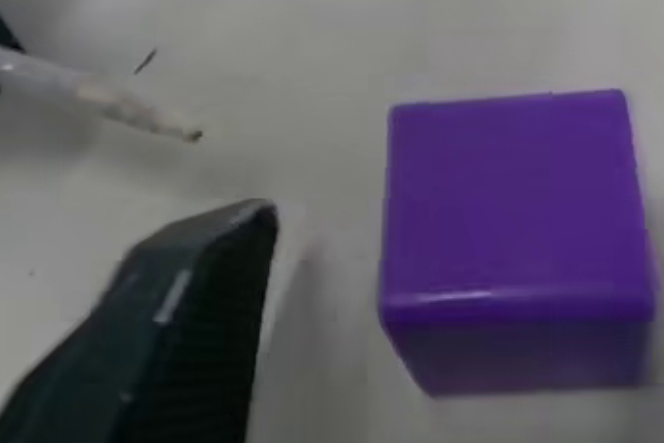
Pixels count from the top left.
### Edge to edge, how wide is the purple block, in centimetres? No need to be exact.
3

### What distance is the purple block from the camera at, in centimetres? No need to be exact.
8

